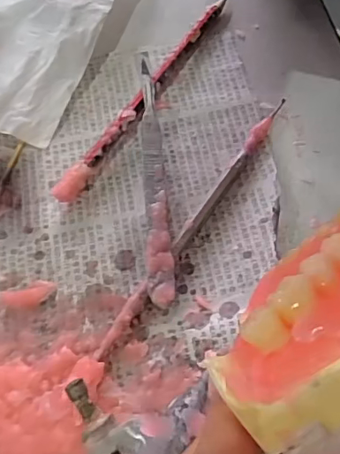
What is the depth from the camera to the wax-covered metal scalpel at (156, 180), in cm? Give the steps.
Edges: (147, 55), (161, 308)
True size across the view ≈ 12.5 cm
Apparent size = √((161 − 147)² + (308 − 55)²) = 253 px
Focal length ≈ 510 px
Depth = focal length × true size ÷ apparent size = 510 × 12.5 ÷ 253 = 25.2 cm
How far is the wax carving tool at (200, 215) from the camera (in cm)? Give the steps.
Edges: (282, 99), (96, 360)
True size across the view ≈ 15.2 cm
Apparent size = √((282 − 96)² + (360 − 99)²) = 320 px
Depth = focal length × true size ÷ apparent size = 510 × 15.2 ÷ 320 = 24.2 cm
